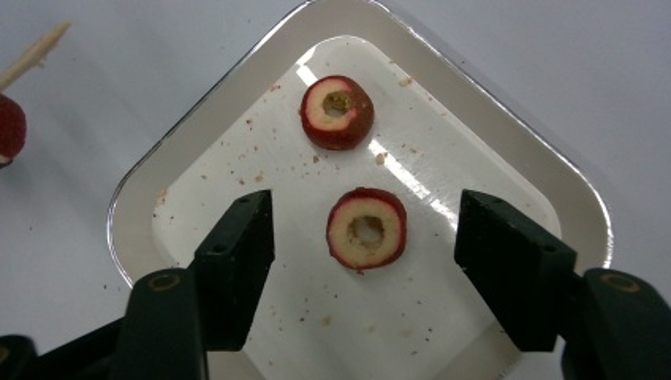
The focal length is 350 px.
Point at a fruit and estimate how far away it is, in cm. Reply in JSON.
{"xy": [336, 105], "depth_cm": 13.4}
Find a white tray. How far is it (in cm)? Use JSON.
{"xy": [398, 322], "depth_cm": 13.3}
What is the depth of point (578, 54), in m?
0.14
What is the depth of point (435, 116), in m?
0.14
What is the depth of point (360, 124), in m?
0.13
